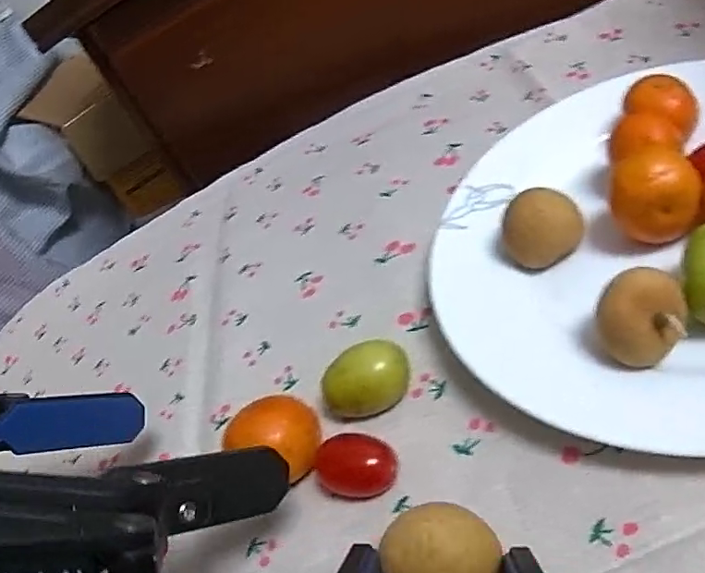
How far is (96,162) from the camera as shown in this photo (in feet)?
2.110

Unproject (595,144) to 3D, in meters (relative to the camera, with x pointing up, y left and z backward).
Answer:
(0.063, -0.101, -0.276)

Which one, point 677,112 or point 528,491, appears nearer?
point 528,491

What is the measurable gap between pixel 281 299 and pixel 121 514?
18.6 centimetres

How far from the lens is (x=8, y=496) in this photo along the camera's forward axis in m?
0.133

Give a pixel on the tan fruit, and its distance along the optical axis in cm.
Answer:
[441,555], 13.4 cm

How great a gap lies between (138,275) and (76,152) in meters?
0.305

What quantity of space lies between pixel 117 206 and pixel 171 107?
0.262 meters

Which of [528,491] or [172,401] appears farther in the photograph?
[172,401]

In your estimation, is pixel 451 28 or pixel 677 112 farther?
pixel 451 28

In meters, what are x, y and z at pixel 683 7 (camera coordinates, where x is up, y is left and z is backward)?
(0.171, -0.184, -0.346)

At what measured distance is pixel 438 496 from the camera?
197 millimetres

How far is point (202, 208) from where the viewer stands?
42.2cm

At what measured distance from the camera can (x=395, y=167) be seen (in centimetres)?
34.7

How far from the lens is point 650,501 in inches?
6.34

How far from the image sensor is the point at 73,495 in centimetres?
13.4

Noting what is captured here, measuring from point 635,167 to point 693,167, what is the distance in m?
0.020

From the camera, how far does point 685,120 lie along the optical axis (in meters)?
0.243
